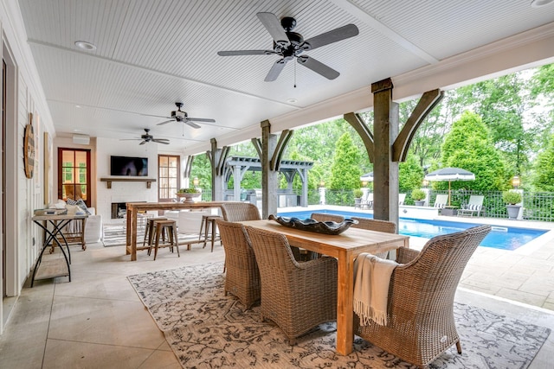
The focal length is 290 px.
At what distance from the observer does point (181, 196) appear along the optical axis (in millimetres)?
5344

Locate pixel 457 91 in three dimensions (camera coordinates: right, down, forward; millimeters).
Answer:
(9737, -5044, 15500)

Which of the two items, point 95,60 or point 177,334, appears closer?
point 177,334

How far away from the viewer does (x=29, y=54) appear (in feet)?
10.7

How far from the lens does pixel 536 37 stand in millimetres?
2785

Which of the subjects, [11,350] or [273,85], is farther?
[273,85]

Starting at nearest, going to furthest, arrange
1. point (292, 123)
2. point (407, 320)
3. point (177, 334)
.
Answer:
point (407, 320) < point (177, 334) < point (292, 123)

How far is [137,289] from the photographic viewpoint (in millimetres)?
3203

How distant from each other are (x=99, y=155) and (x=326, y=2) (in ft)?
29.9

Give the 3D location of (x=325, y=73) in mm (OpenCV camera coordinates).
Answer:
(497, -1155, 2973)

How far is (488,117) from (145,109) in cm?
1484

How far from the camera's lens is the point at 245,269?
105 inches

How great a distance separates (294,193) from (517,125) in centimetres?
1041

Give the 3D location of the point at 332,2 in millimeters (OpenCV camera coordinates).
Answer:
(458, -1499, 2357)

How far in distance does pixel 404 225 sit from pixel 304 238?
8.08m

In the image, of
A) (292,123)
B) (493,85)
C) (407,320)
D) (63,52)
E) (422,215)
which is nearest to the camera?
(407,320)

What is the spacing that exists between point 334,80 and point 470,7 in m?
1.89

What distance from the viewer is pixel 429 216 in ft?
33.2

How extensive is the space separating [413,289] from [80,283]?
11.7 ft

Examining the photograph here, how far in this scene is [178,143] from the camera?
1030 cm

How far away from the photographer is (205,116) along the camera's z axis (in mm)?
6340

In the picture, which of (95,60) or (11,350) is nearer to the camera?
(11,350)

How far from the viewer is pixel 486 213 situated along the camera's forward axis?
34.5ft
